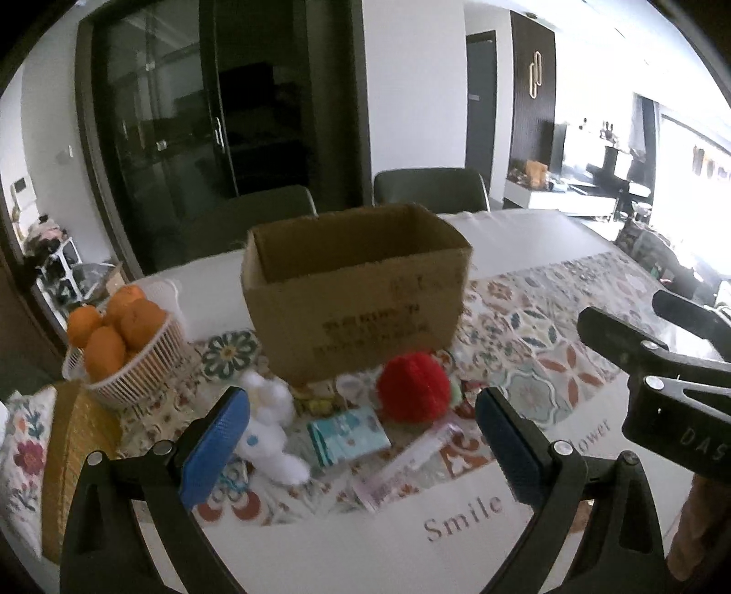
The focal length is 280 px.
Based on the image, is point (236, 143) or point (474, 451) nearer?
point (474, 451)

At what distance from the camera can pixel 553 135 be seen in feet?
6.856

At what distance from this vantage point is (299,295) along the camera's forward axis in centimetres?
24.7

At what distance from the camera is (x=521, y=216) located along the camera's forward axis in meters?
0.725

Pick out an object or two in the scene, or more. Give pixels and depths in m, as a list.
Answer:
- white plush toy (270,430): 0.246 m
- cardboard box (361,293): 0.263 m
- teal packet (350,434): 0.256 m
- pale pink wrapper (411,462): 0.242 m
- red pom-pom (415,386): 0.247 m

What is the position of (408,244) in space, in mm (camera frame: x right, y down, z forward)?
(69, -99, 407)

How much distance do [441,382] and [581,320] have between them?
0.167m

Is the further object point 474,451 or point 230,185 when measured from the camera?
point 230,185

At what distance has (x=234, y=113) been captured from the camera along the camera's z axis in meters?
1.102

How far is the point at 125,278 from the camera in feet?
4.160

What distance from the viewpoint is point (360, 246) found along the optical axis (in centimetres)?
39.1

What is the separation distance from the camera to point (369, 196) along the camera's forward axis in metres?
1.468

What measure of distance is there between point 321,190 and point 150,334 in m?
1.485

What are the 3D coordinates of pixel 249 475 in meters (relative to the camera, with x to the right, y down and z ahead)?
(-0.120, 0.176, 0.245)

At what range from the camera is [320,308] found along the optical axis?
26.1 cm

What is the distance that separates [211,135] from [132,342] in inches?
52.15

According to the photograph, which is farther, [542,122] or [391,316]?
[542,122]

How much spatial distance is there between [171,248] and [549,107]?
143.69 inches
